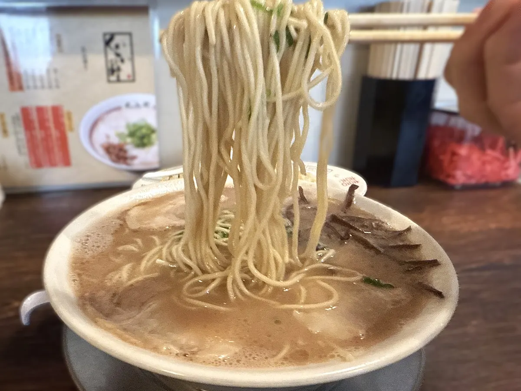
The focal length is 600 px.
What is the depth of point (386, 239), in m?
0.389
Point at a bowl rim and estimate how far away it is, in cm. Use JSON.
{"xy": [218, 372], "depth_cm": 28.7}
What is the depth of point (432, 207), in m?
0.604
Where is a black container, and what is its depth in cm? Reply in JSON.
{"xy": [391, 130], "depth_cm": 63.9}
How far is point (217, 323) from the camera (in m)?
0.326
